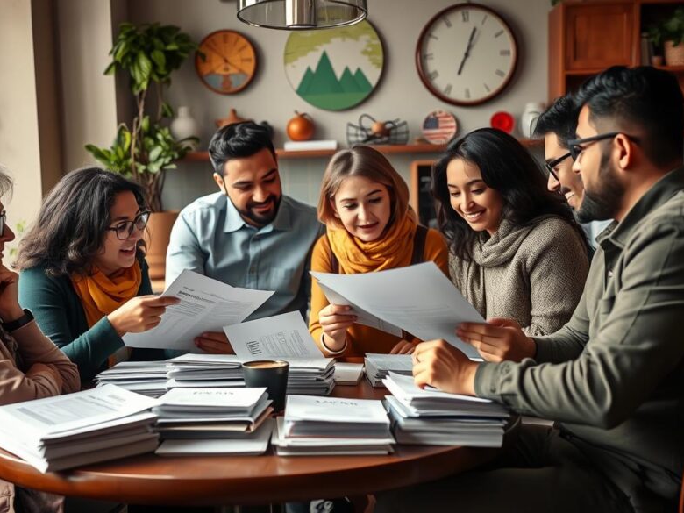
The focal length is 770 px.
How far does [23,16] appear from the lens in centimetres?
398

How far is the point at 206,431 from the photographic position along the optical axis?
1.23 meters

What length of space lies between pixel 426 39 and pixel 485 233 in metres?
2.60

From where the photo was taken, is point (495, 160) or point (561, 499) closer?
point (561, 499)

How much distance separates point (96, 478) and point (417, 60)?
3932mm

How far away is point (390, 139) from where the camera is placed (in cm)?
461

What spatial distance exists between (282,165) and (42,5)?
164 centimetres

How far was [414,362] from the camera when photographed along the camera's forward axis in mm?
1520

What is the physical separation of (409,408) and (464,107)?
3664 mm

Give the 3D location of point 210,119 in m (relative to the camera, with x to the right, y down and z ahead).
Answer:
(-0.81, -0.85, 4.75)

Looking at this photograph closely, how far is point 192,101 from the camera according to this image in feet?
15.6

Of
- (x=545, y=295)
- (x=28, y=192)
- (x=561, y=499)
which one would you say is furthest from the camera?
(x=28, y=192)

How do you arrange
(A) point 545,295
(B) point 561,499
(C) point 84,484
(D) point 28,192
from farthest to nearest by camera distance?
(D) point 28,192
(A) point 545,295
(B) point 561,499
(C) point 84,484

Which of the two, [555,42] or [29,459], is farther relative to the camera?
[555,42]

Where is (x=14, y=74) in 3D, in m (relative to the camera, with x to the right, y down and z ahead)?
(-1.73, -0.96, 4.00)

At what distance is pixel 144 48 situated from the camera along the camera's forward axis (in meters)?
4.31

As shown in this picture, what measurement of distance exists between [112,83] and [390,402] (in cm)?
354

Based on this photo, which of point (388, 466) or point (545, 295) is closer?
point (388, 466)

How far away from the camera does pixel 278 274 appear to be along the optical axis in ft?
8.93

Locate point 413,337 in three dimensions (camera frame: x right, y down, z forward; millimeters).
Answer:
(198, 224, 2158)

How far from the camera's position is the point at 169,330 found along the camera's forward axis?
1844 mm

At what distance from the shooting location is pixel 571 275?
2.11 meters

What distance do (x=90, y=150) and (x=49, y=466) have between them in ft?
10.9
